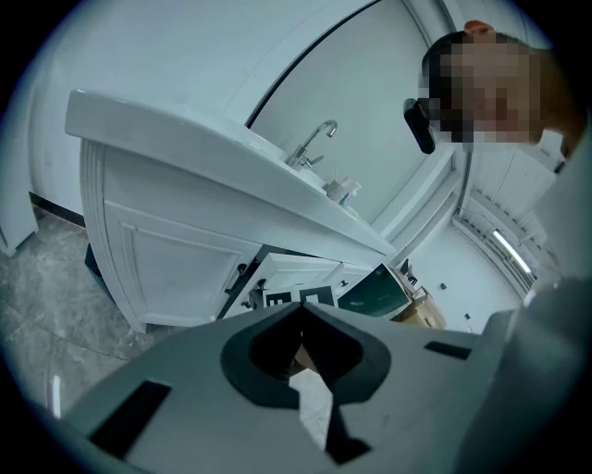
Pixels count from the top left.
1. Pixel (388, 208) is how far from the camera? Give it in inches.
~57.2in
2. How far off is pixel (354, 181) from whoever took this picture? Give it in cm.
~78.1cm
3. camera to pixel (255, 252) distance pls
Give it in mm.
~284mm
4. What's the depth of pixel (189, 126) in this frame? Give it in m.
~0.090m
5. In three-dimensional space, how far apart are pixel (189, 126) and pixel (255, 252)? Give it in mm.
~237mm
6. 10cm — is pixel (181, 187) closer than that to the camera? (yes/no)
no
